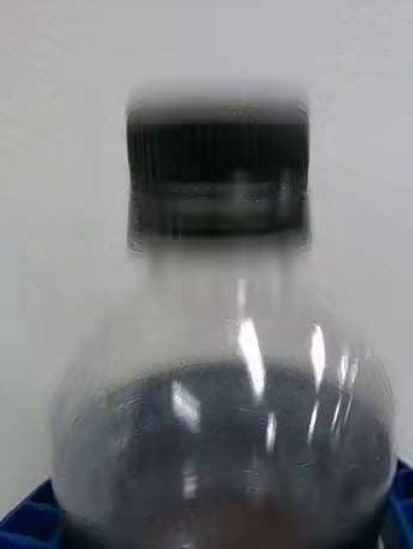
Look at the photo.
Find the depth of the spot at <273, 77>.
Answer:
About 232 millimetres
Depth estimate for the spot at <155, 13>, please.
Answer:
About 221 millimetres
Can you tell how far the spot at <53, 316> is from the camera?
Answer:
About 240 millimetres
Please report the distance between the lens and the spot at <269, 56>.
Answer:
About 230 millimetres
Distance of the spot at <70, 205> from the lens?
Answer:
About 230 millimetres
What is the true 3D distance from the spot at <53, 316> to the spot at <155, 13>?
Answer:
About 147 millimetres
What distance is the spot at <390, 268> from the camera at?
Answer:
About 258 millimetres
Check whether the distance from the camera to the spot at <108, 153> exceeds 100 millimetres. True or false?
Answer:
True
